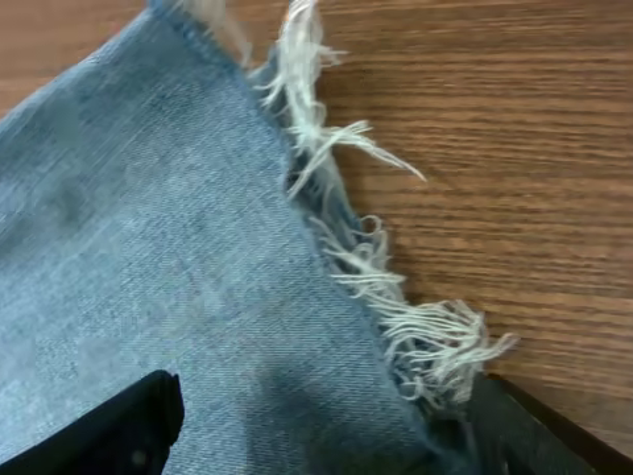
Would the spot at pixel (0, 135) be more than 6 centimetres from the camera in this shot? Return a boolean. -> true
Give me the range from the camera to the spot at pixel (525, 252). (Unit: cm) Roughly is fine. Just the number. -> 10
how far between the spot at pixel (0, 135) and the spot at pixel (569, 310)
(Unit: cm) Roughly is fine. Just the number. -> 19
Is the spot at pixel (271, 176) less than 20 centimetres away from where the picture was taken? Return a boolean. -> true
